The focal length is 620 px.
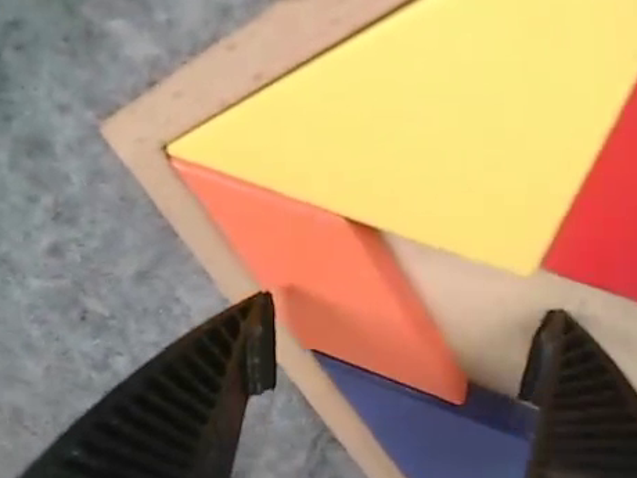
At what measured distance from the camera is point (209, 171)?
117 millimetres

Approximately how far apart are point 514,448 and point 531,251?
0.052 meters

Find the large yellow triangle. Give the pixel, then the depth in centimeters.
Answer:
(459, 119), 9.3 centimeters

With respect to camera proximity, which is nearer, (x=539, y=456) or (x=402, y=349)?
(x=539, y=456)

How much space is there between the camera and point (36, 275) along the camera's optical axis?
0.525ft

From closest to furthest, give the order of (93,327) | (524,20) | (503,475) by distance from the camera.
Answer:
1. (524,20)
2. (503,475)
3. (93,327)

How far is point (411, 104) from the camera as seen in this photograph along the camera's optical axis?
0.094 m

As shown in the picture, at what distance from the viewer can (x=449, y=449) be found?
0.465ft

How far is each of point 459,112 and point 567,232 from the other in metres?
0.026

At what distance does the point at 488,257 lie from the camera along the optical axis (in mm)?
105

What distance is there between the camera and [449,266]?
0.390ft

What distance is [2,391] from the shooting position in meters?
0.197

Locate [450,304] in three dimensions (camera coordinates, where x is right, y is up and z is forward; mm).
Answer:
(26, -13, 124)

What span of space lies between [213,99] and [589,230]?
0.065 metres

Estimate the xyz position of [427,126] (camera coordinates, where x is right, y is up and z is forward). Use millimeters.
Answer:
(17, 17, 95)

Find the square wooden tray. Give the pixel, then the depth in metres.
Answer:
(320,22), 0.093 metres

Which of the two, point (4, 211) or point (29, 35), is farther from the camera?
point (4, 211)

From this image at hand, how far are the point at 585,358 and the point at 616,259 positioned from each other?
0.017 meters

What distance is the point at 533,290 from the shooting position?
0.380 ft
